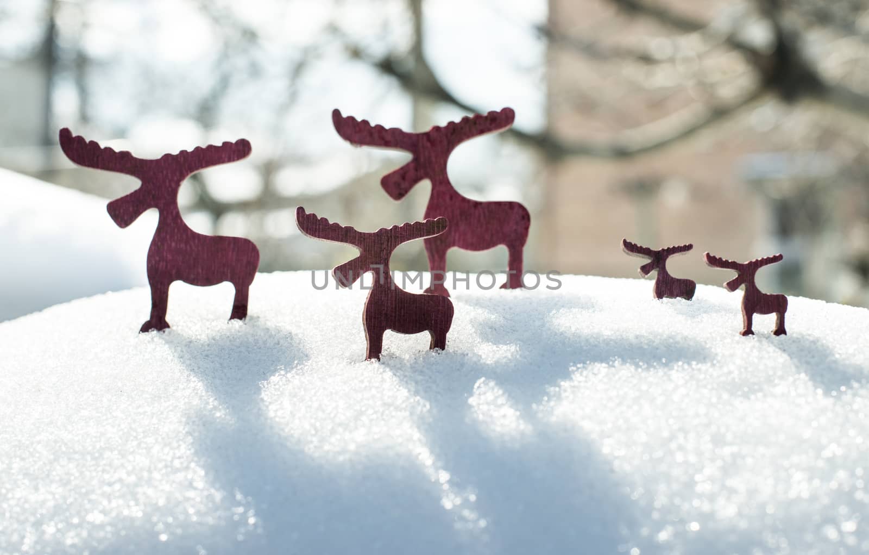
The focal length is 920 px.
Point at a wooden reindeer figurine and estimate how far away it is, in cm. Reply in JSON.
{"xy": [171, 228], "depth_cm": 31.7}
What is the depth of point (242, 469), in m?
0.232
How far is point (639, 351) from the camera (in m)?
0.270
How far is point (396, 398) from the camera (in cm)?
25.1
